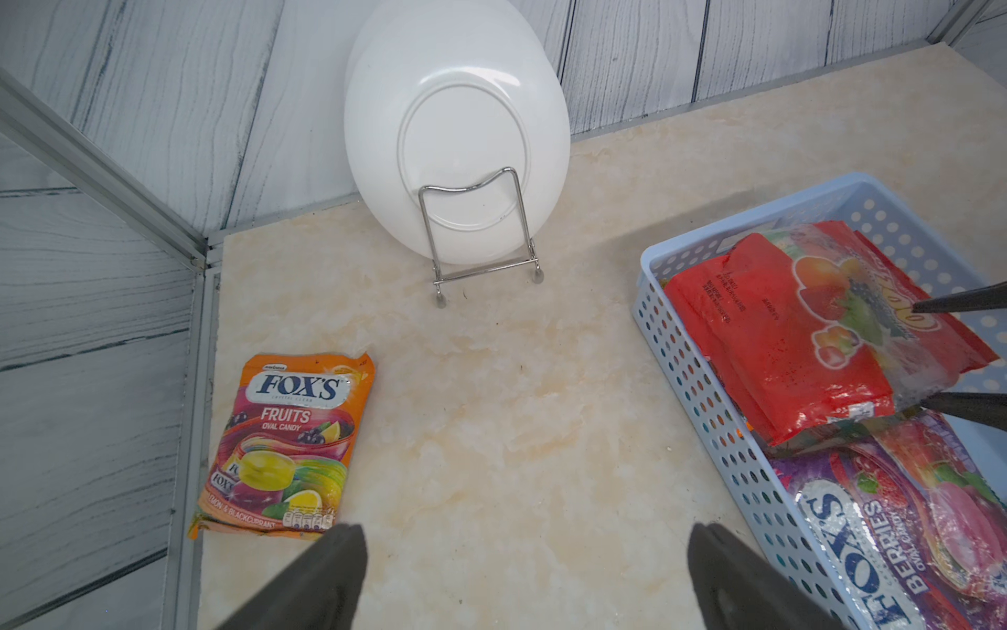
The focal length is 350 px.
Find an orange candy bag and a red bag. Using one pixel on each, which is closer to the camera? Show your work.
Orange candy bag: at (285, 451), depth ≈ 31.0 cm
Red bag: at (813, 337), depth ≈ 23.4 cm
Depths: 23.4 < 31.0
Answer: red bag
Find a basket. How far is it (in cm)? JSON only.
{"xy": [855, 200], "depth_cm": 34.4}
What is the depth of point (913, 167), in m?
0.45
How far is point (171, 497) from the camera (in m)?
0.36
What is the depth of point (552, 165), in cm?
32.3
